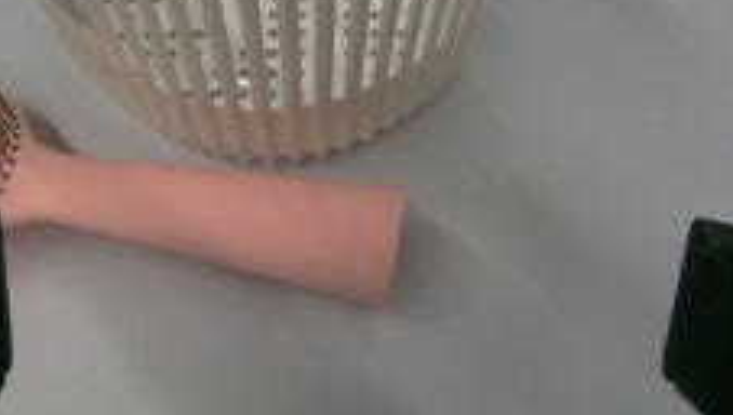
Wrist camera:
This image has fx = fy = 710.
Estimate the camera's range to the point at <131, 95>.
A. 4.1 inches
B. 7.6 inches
B
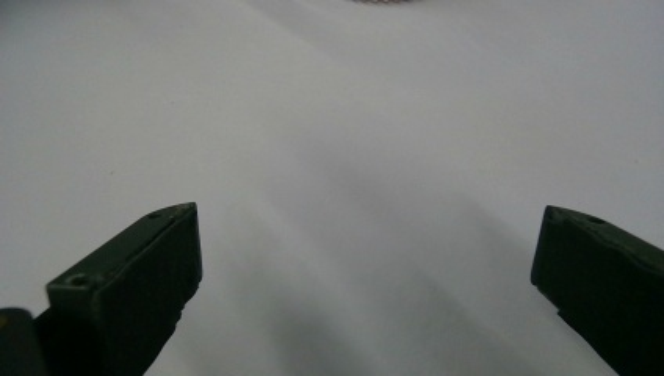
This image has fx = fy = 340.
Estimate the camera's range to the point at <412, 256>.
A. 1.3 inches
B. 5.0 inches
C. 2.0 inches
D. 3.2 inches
B
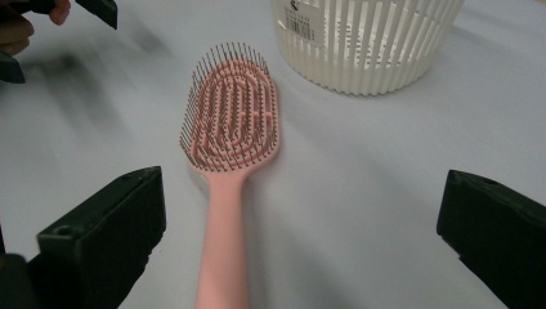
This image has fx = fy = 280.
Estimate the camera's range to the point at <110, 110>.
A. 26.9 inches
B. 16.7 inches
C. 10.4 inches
C
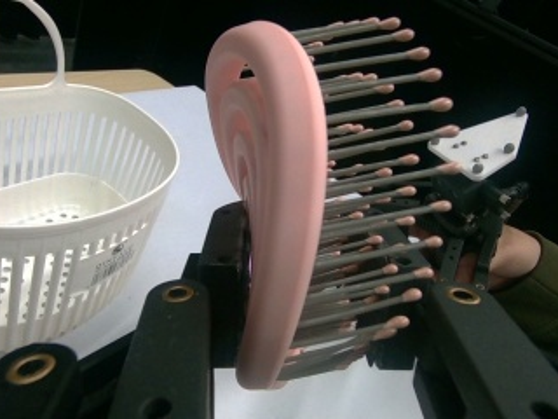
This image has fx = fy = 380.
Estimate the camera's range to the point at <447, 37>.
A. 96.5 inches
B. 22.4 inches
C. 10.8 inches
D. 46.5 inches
D
